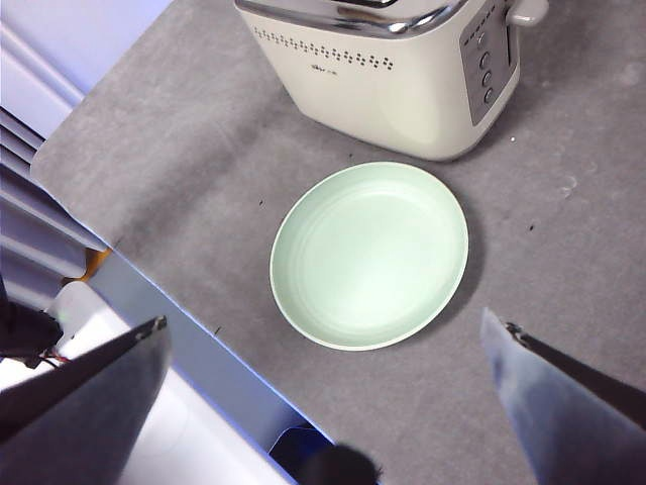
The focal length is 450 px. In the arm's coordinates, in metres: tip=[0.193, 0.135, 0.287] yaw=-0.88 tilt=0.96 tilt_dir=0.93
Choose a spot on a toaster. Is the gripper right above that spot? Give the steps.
Toaster: pixel (404, 70)
Where the gripper would land: (440, 452)
Gap right in the image ≈ 0.020 m, after correcting for the viewing angle (in raw pixels, the point is left of the landing spot)
Gap up in the image ≈ 0.257 m
Image right, in the arm's axes = (cos(yaw), sin(yaw)) = (cos(-0.88), sin(-0.88)) = (0.637, -0.771)
Image up, in the arm's axes = (-sin(yaw), cos(yaw)) = (0.771, 0.637)
Move = gap right × image right + gap up × image up = 0.020 × (0.637, -0.771) + 0.257 × (0.771, 0.637) = (0.211, 0.148) m
Target = tip + move = (0.193, 0.135) + (0.211, 0.148) = (0.404, 0.283) m
Distance to move = √(0.211² + 0.148²) = 0.258 m
Lined up (within 0.02 m)? 0.258 ≥ 0.02, so no
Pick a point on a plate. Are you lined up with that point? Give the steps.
Plate: pixel (369, 253)
Where the gripper would land: (440, 452)
Gap right in the image ≈ -0.046 m
Gap up in the image ≈ 0.181 m
Image right, in the arm's axes = (cos(yaw), sin(yaw)) = (cos(-0.88), sin(-0.88)) = (0.637, -0.771)
Image up, in the arm's axes = (-sin(yaw), cos(yaw)) = (0.771, 0.637)
Move = gap right × image right + gap up × image up = -0.046 × (0.637, -0.771) + 0.181 × (0.771, 0.637) = (0.110, 0.151) m
Target = tip + move = (0.193, 0.135) + (0.110, 0.151) = (0.303, 0.286) m
Distance to move = √(0.110² + 0.151²) = 0.187 m
Lined up (within 0.02 m)? 0.187 ≥ 0.02, so no
